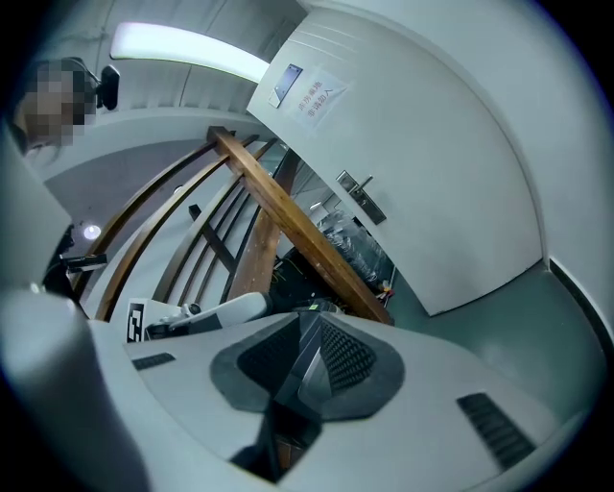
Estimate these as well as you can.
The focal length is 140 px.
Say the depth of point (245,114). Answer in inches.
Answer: approx. 47.0 in
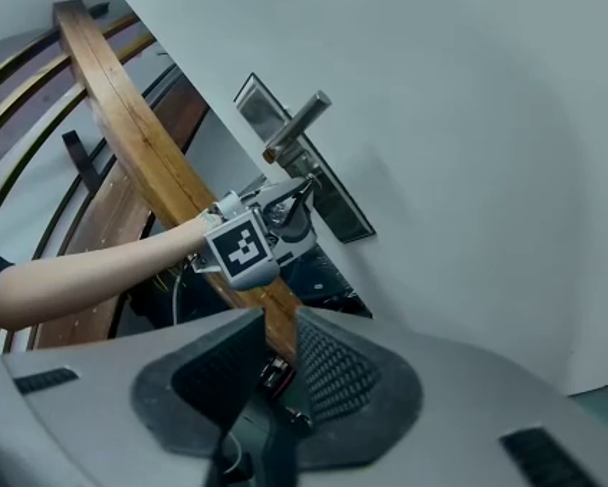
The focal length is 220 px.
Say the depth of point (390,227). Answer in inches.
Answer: approx. 12.9 in
